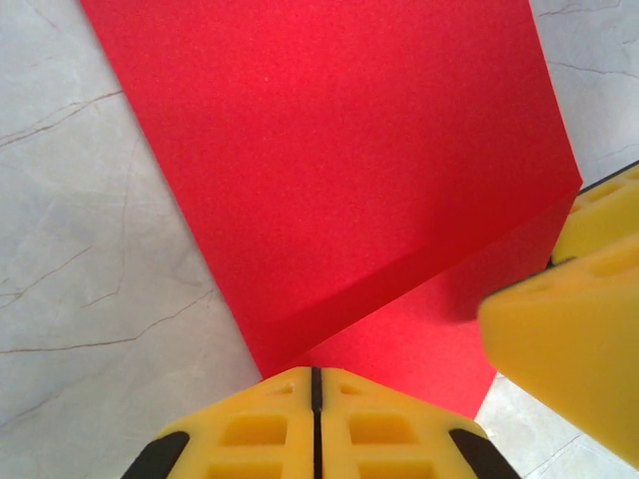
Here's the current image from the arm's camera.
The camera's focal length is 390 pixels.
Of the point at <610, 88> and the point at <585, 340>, the point at <610, 88> is lower.
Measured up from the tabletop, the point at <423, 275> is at 18 mm.
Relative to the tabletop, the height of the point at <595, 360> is 62 mm.
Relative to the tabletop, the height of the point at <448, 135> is 17 mm.
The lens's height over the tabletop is 102 mm.
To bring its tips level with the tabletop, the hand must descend 19 mm.
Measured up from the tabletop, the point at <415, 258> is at 17 mm.
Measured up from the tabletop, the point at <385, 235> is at 16 mm.
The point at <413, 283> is 17 mm above the tabletop.
